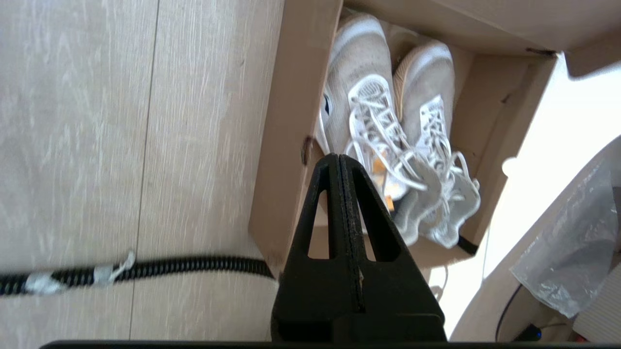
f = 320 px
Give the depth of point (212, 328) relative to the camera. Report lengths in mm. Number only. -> 433
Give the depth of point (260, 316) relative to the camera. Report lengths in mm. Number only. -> 454
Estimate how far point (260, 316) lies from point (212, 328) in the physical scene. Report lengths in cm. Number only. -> 6.5
